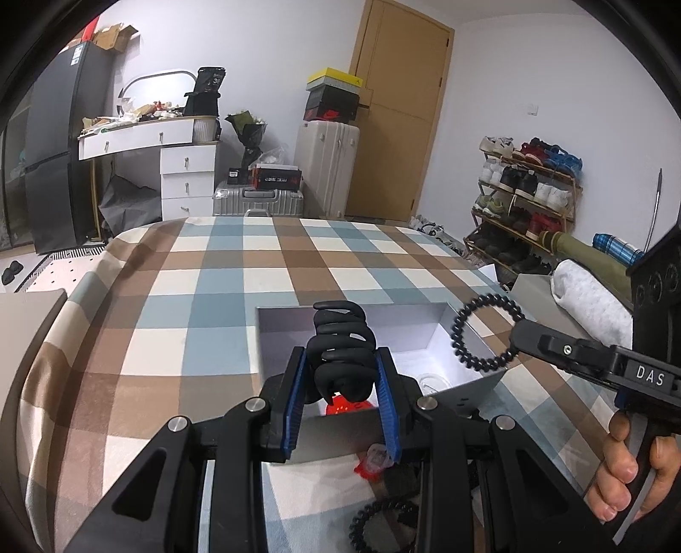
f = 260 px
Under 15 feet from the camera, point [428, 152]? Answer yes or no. Yes.
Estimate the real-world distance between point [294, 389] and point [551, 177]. Approx. 5.3 feet.
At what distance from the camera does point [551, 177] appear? Approx. 3.2 feet.
